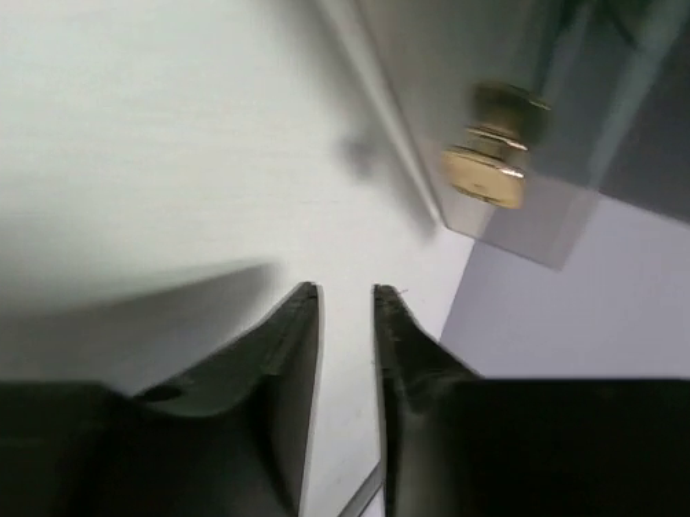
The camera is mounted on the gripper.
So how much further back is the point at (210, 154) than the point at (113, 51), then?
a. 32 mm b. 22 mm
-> a. 32 mm
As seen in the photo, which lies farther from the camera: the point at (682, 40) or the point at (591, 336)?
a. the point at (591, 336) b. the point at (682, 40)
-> a. the point at (591, 336)
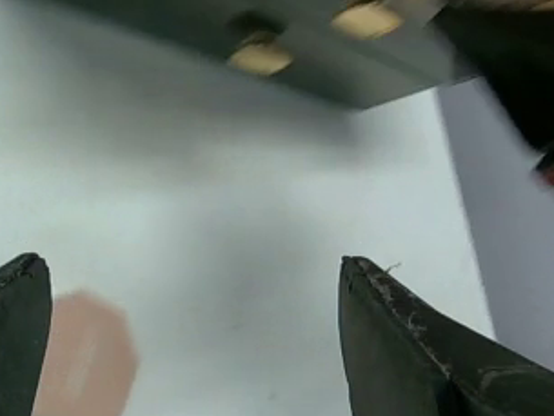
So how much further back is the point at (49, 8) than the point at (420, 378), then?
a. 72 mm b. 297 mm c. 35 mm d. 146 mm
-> b. 297 mm
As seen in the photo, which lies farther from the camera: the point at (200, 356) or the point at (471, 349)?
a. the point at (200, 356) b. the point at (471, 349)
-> a. the point at (200, 356)
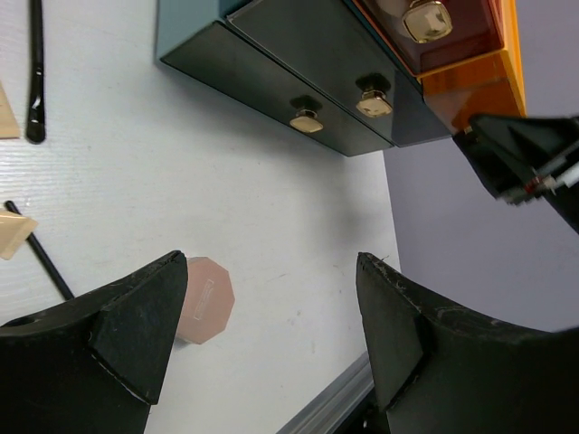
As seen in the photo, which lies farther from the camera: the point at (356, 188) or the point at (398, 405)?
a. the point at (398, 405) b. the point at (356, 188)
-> b. the point at (356, 188)
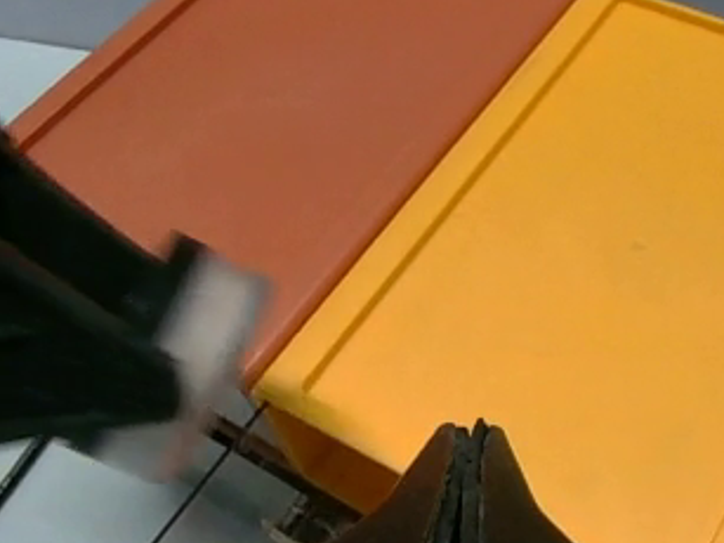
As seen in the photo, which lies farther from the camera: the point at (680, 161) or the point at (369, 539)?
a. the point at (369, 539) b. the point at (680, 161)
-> b. the point at (680, 161)
